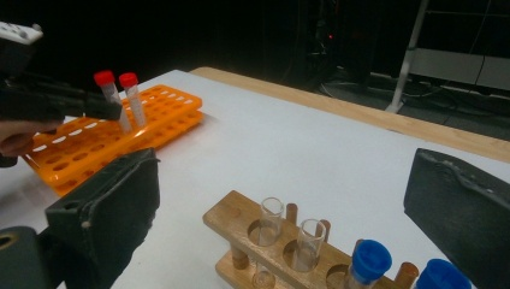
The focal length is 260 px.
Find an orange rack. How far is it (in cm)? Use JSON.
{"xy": [71, 153], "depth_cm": 33.8}
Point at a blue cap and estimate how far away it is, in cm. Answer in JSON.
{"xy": [439, 269], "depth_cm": 11.3}
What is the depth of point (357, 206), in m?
0.302
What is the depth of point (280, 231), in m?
0.177
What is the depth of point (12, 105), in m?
0.260
